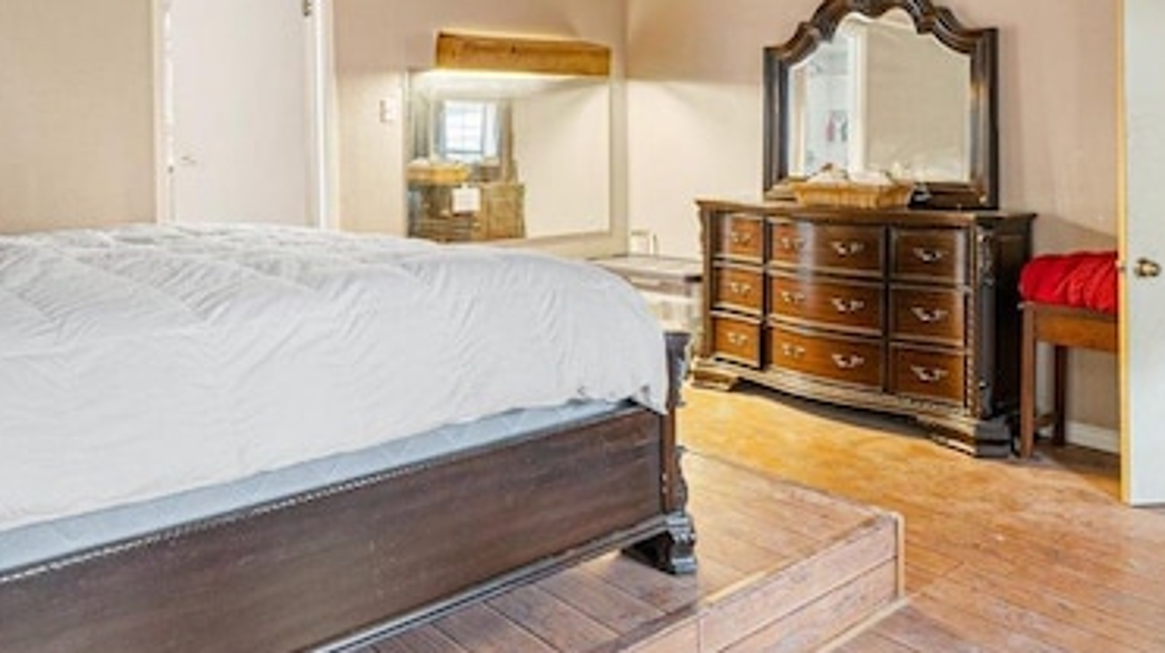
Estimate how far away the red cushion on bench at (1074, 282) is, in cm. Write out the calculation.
Endpoints: (1019, 282), (1119, 282)
Actual size ≈ 38.5 cm
Apparent size = 1119 − 1019 = 100 px
Focal length ≈ 1010 px
Distance = focal length × actual size ÷ apparent size = 1010 × 38.5 ÷ 100 = 388.9 cm
